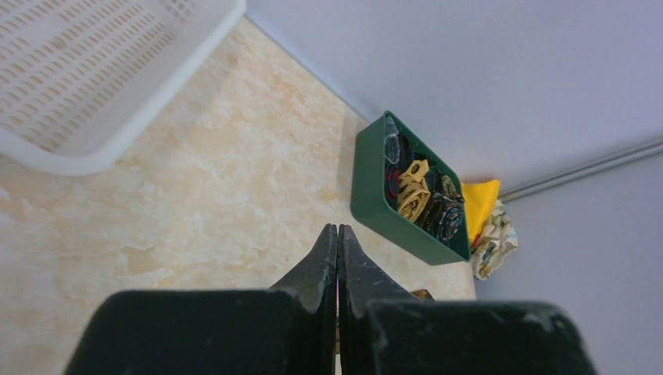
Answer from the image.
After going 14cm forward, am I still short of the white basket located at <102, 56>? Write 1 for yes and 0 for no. 1
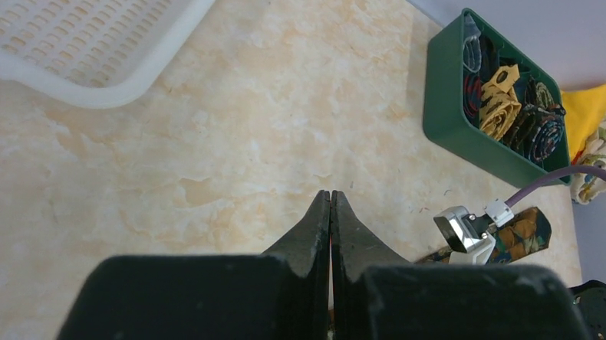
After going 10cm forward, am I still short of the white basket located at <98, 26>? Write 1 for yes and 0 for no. 1
